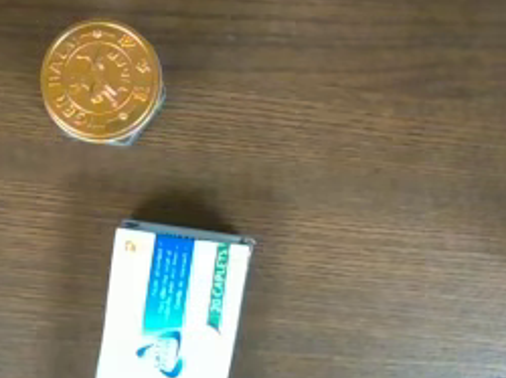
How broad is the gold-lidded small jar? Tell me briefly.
Probably around 1.6 in.
